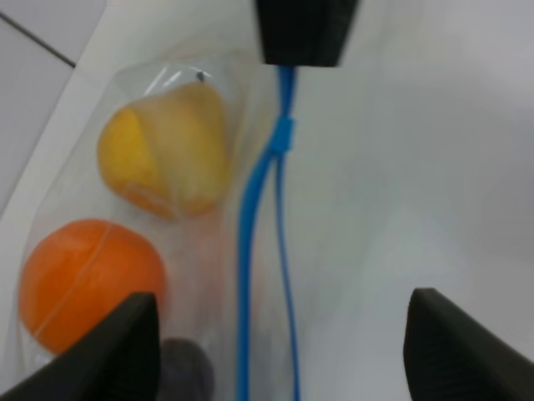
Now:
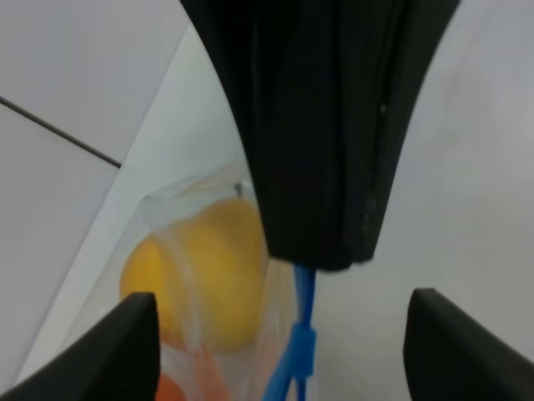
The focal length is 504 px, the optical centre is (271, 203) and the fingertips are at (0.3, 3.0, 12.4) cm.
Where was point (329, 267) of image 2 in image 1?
[310, 62]
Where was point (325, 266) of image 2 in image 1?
[306, 60]
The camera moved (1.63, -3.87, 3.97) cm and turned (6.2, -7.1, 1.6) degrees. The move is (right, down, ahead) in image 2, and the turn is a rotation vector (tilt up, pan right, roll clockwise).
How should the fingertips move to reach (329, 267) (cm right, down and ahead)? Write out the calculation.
Same point in image 1: (310, 62)
Lens distortion: small
Corrected for the turn = (310, 62) rotated by (-6.2, 7.1, -1.6) degrees = (369, 116)
Shift in y = 116 - 267 = -151 px
Pixels from centre = 116 - 203 = -87 px
Depth = (focal length · move down - pixels from centre · move ahead) / shift = (504 · (-3.87) - (-87) · 3.97) / (-151) = (-1950.48 - (-345.39)) / (-151) = -1605.09 / (-151) = 10.6 cm
Right of the camera = (x - centre x) · depth / focal length = (329 - 271) · 10.6 / 504 = 1.2 cm
Down from the camera = (y - centre y) · depth / focal length = (267 - 203) · 10.6 / 504 = 1.3 cm
Offset = (right, down, depth) - fingertips = (1.2, 1.3, 10.6) - (0.3, 3.0, 12.4) = (0.9, -1.7, -1.8) cm
If I closed now, would that point be between the fingertips? no
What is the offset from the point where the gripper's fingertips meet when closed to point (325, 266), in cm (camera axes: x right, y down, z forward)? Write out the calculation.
Same point in image 1: (306, 60)
Lens distortion: small
Corrected for the turn = (306, 60) rotated by (-6.2, 7.1, -1.6) degrees = (365, 114)
Shift in y = 114 - 266 = -152 px
Pixels from centre = 114 - 203 = -89 px
Depth = (focal length · move down - pixels from centre · move ahead) / shift = (504 · (-3.87) - (-89) · 3.97) / (-152) = (-1950.48 - (-353.33)) / (-152) = -1597.15 / (-152) = 10.5 cm
Right of the camera = (x - centre x) · depth / focal length = (325 - 271) · 10.5 / 504 = 1.1 cm
Down from the camera = (y - centre y) · depth / focal length = (266 - 203) · 10.5 / 504 = 1.3 cm
Offset = (right, down, depth) - fingertips = (1.1, 1.3, 10.5) - (0.3, 3.0, 12.4) = (0.8, -1.7, -1.9) cm
If I closed now, would that point be between the fingertips? no
